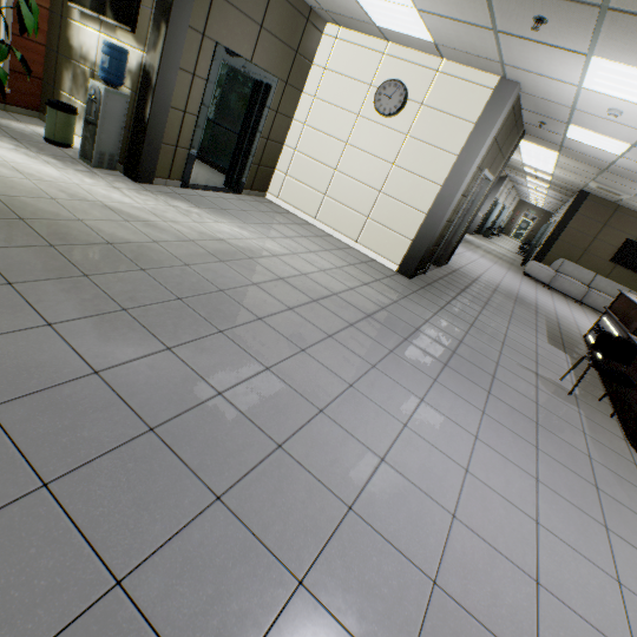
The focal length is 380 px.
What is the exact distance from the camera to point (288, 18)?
5.82 meters

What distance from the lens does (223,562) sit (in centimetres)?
157

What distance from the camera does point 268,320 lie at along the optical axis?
3.42 m

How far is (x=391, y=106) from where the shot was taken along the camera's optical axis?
20.6ft

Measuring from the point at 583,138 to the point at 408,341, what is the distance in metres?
5.70

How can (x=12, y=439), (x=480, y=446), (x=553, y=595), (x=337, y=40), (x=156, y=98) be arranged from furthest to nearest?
1. (x=337, y=40)
2. (x=156, y=98)
3. (x=480, y=446)
4. (x=553, y=595)
5. (x=12, y=439)

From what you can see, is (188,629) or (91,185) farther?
(91,185)

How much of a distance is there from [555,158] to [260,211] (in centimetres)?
798

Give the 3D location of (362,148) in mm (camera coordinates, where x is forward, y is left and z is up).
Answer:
(6712, -789, 3088)

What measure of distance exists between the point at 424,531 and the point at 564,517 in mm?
1318

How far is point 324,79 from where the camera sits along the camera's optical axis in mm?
6781

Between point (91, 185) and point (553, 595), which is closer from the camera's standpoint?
point (553, 595)

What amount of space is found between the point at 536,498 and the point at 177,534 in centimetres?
249

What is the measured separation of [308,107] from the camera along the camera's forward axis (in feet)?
23.1

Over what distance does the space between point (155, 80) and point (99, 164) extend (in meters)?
1.37

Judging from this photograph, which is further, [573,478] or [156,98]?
[156,98]

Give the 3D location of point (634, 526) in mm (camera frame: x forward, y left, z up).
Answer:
(3011, -2385, -1569)

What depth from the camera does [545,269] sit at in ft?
43.2

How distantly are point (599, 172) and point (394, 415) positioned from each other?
9.66 metres

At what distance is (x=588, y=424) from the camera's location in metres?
4.38

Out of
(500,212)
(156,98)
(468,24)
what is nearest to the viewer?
(468,24)

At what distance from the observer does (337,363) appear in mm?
3267

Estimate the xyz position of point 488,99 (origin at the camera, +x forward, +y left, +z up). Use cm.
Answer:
(563, -256, 330)
